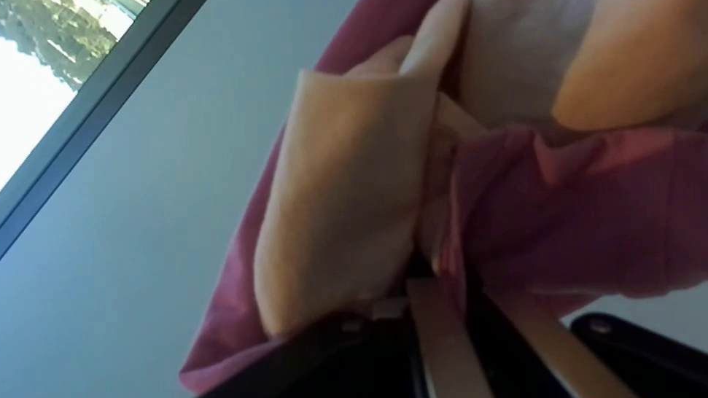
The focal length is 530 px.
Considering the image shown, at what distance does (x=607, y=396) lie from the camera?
9.0 cm

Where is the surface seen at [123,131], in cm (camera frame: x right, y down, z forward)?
(-51.4, -15.0, 118.6)

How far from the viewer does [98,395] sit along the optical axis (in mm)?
1000

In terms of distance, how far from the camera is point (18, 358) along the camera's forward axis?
1127 mm

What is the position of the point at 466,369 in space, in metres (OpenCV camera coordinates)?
(0.020, 0.031, 0.096)

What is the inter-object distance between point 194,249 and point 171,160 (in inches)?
8.26

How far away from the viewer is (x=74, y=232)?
1169mm

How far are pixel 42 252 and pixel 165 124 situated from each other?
424 mm

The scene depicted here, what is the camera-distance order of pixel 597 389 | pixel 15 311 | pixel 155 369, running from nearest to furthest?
pixel 597 389
pixel 155 369
pixel 15 311

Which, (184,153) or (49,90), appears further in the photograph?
(49,90)

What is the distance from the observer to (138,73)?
1.215 metres

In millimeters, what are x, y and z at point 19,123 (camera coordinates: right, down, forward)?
(-879, -198, 1392)

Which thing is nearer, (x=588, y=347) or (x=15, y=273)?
(x=588, y=347)

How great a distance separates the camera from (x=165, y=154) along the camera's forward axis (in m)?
1.102

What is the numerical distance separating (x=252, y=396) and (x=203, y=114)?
3.438 feet

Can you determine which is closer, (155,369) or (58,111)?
(155,369)

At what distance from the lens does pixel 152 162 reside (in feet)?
3.661

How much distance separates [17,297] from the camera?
1.192 m

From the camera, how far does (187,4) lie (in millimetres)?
1197

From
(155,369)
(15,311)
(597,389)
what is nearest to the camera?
(597,389)

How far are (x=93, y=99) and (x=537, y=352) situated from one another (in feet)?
4.427

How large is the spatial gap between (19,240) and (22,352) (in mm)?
274

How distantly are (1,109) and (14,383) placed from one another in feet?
2.308
